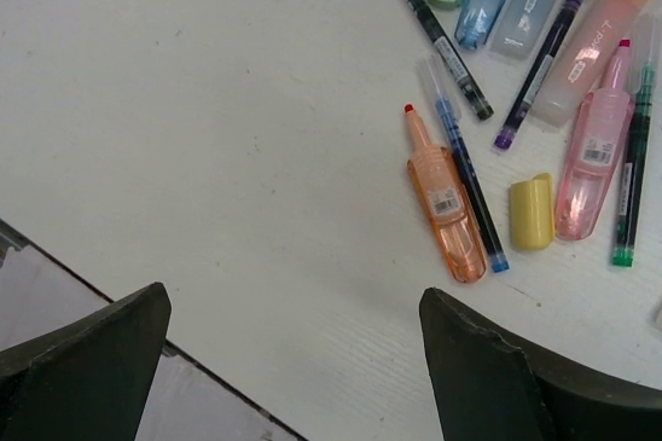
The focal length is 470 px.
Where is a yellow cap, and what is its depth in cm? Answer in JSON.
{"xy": [532, 203], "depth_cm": 26.7}
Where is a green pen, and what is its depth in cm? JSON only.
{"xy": [646, 35], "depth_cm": 26.6}
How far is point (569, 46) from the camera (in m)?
0.273
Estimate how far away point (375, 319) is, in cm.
30.8
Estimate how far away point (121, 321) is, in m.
0.115
